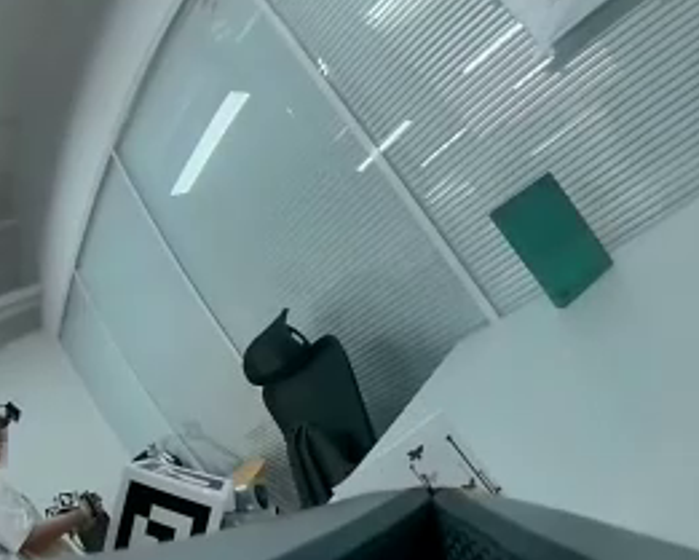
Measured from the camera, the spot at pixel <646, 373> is 37 cm away.
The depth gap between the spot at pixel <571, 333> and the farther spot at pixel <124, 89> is 123 cm.
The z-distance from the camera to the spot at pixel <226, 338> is 192 cm.
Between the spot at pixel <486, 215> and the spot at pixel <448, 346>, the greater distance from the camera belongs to the spot at pixel <448, 346>.
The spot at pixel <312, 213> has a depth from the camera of 143 cm.
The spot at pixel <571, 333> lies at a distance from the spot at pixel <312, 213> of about 100 cm.
